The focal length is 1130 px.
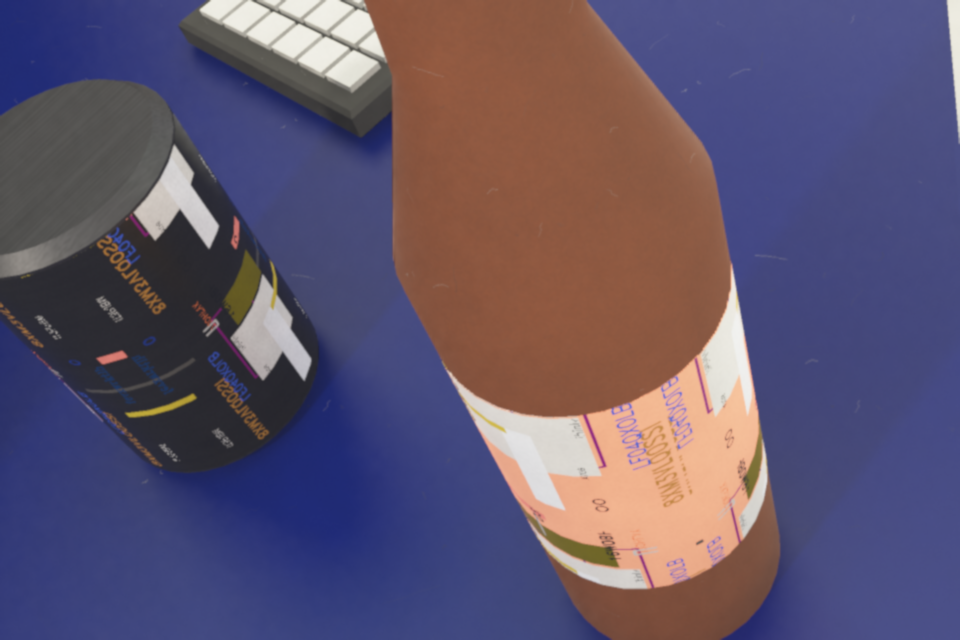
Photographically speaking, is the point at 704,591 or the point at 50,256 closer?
the point at 704,591

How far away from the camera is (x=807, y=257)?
354mm

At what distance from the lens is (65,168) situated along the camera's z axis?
0.304 meters

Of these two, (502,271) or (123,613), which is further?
(123,613)

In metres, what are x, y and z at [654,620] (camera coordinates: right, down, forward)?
(0.042, 0.073, 0.275)

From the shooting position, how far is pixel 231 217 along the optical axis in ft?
1.094

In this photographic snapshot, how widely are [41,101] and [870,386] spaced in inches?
9.89

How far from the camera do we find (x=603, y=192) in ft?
0.574

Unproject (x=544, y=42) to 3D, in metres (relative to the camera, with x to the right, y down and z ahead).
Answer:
(0.009, -0.039, 0.160)

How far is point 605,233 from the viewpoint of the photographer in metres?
0.178

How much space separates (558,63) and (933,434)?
0.193 meters

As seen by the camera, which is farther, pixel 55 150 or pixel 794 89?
pixel 794 89

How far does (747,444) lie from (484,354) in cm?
7.7

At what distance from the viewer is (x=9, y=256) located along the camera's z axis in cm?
28.8

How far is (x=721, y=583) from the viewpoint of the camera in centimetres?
26.8

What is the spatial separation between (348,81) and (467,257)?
283 mm

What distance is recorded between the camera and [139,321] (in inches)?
12.22
